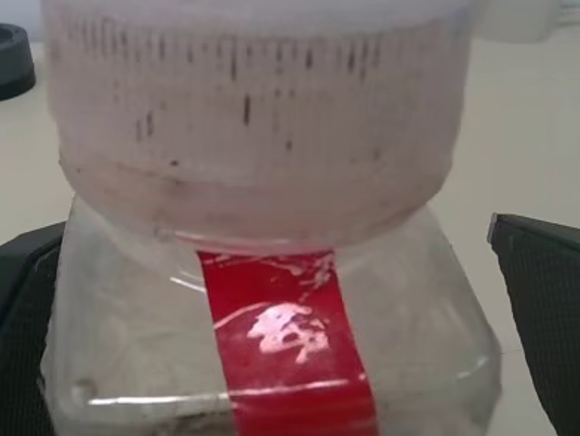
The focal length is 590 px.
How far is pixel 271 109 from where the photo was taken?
6.1cm

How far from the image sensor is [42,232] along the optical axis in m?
0.081

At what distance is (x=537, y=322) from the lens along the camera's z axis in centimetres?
9.0

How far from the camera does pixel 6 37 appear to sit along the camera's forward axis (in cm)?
39.4

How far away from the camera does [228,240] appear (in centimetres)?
6.6

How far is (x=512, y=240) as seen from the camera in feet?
0.318

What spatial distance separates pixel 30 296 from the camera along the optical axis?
0.070 m

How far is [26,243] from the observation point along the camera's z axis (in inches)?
3.04
